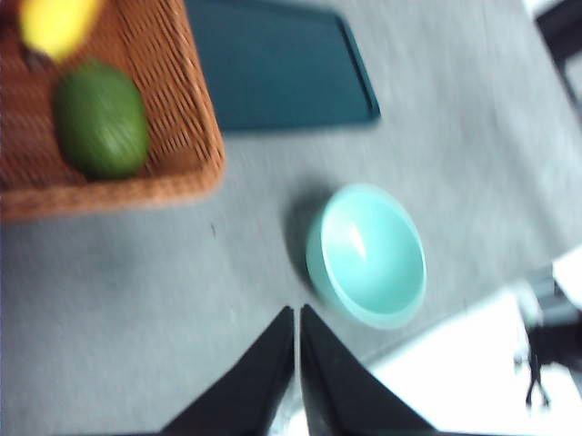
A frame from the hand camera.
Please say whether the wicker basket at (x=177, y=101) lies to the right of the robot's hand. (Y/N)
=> N
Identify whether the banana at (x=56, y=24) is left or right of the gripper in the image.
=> left
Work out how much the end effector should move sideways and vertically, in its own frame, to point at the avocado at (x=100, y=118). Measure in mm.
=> 125 mm left, then 39 mm up
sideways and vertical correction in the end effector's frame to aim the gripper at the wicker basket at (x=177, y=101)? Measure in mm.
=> 90 mm left, then 45 mm up
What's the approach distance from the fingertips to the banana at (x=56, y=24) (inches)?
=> approx. 7.7 in
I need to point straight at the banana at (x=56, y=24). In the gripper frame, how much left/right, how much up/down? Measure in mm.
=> 160 mm left, then 96 mm up
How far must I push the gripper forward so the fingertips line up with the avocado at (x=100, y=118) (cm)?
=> approx. 16.1 cm
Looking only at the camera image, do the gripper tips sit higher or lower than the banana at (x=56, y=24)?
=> lower
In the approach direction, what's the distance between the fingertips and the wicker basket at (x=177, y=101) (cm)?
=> approx. 21.2 cm
